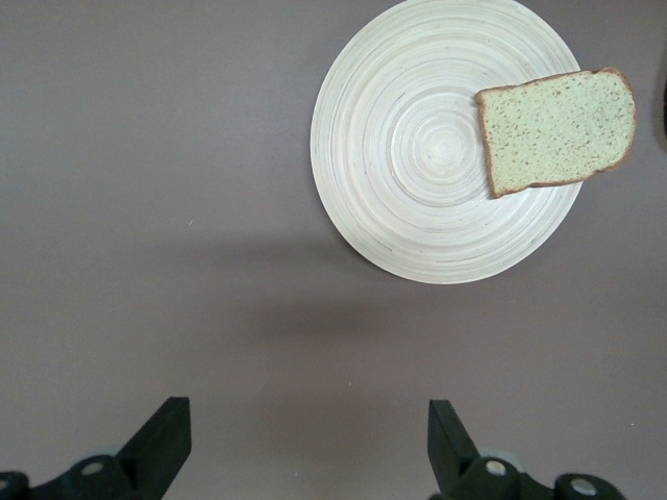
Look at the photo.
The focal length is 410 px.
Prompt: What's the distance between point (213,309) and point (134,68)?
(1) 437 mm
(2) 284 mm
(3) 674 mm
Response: (2)

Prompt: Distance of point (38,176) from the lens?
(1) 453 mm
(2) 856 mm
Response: (1)

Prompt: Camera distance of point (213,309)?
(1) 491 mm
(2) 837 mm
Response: (1)

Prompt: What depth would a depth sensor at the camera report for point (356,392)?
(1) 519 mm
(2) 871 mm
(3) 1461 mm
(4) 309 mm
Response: (1)

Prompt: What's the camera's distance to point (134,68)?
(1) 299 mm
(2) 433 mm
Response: (2)

